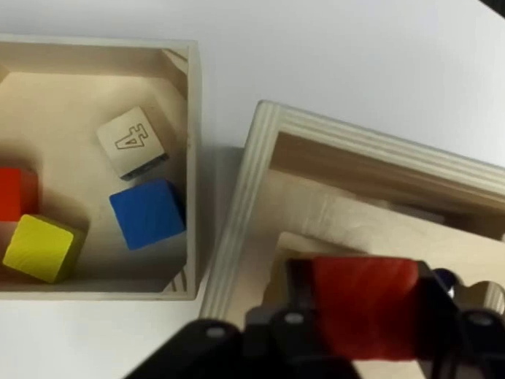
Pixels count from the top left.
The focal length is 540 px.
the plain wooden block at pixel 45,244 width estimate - 0.037 m
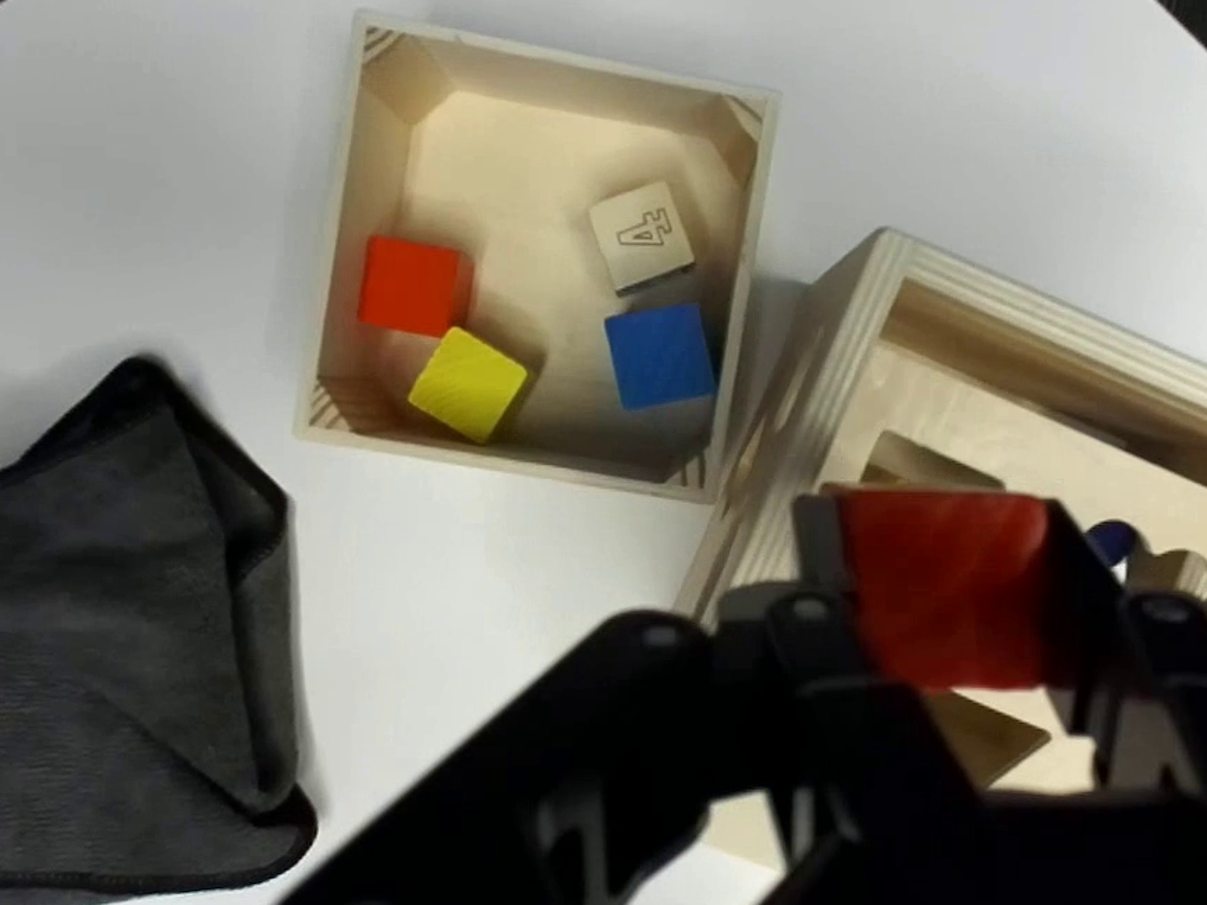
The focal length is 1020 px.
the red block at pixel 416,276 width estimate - 0.036 m
